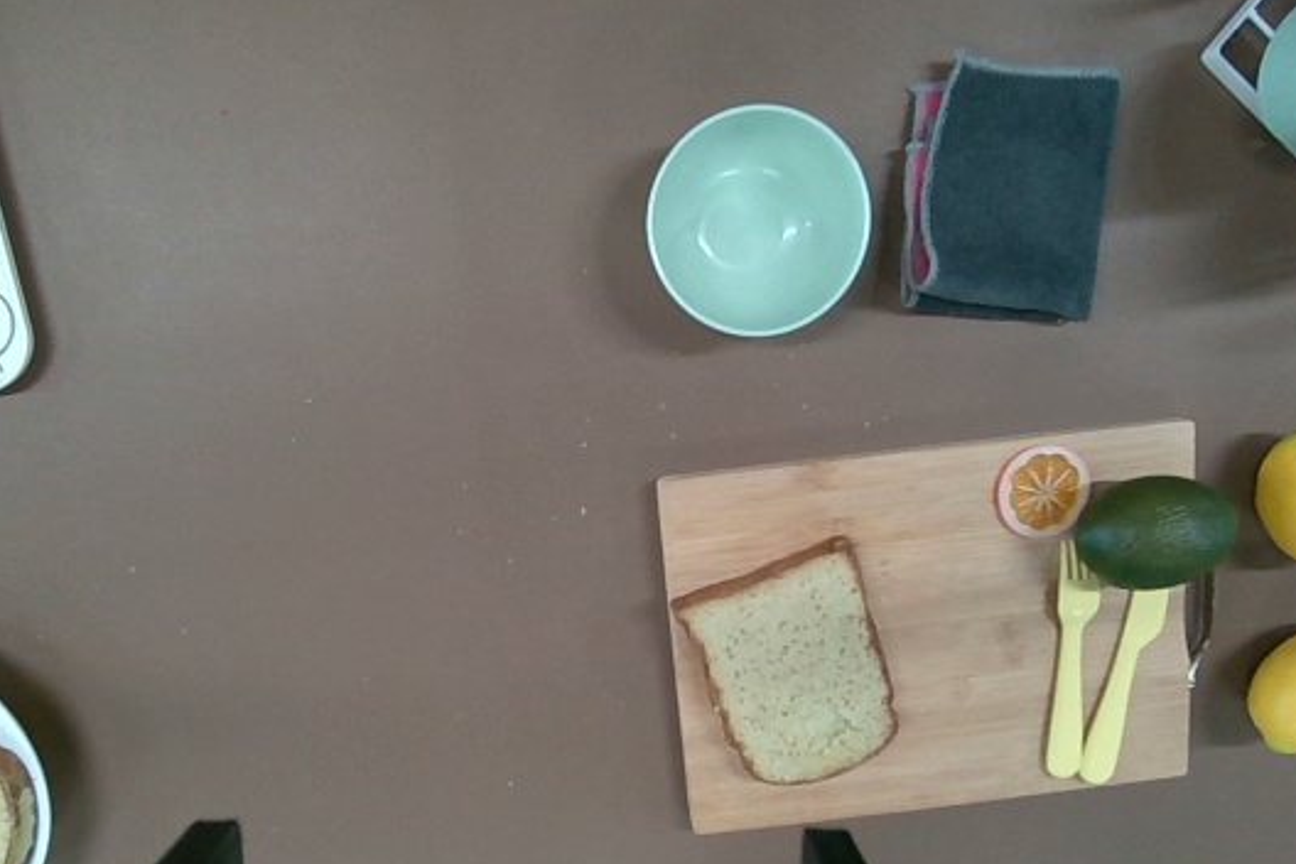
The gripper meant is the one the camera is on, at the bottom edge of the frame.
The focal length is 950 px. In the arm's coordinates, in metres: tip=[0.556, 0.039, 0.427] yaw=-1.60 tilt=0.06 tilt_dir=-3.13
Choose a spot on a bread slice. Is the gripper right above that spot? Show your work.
Bread slice: at (786, 636)
Going straight down, the gripper lands at: (566, 478)
Gap right in the image ≈ 0.131 m
Gap up in the image ≈ -0.092 m
Image right, in the arm's axes = (cos(yaw), sin(yaw)) = (cos(-1.60), sin(-1.60)) = (-0.029, -1.000)
Image up, in the arm's axes = (-sin(yaw), cos(yaw)) = (1.000, -0.029)
Move = gap right × image right + gap up × image up = 0.131 × (-0.029, -1.000) + (-0.092) × (1.000, -0.029) = (-0.096, -0.128) m
New position = tip + move = (0.556, 0.039) + (-0.096, -0.128) = (0.460, -0.089) m
Length of the move = √((-0.096)² + (-0.128)²) = 0.160 m
Lined up (within 0.02 m)? 0.160 ≥ 0.02, so no
